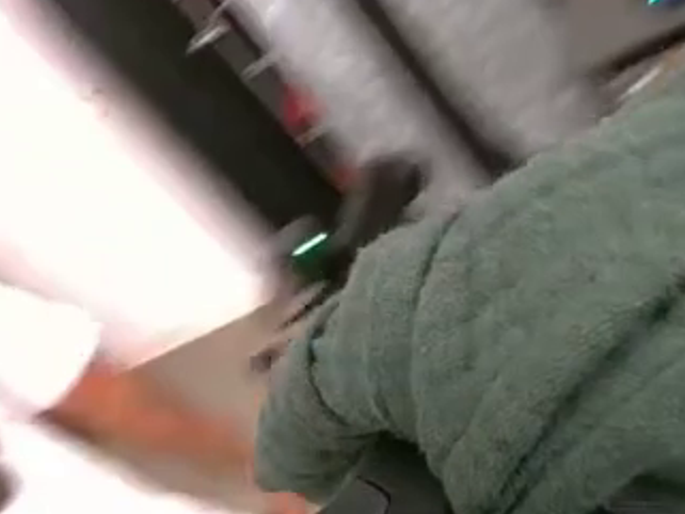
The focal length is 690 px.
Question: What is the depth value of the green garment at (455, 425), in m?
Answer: 0.08 m or so.

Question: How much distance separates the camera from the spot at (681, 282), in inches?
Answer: Maybe 3 in.

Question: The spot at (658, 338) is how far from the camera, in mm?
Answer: Maybe 74 mm.

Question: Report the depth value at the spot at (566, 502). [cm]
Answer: It's roughly 7 cm from the lens.

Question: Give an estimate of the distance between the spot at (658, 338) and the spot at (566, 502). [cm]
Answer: Roughly 2 cm.

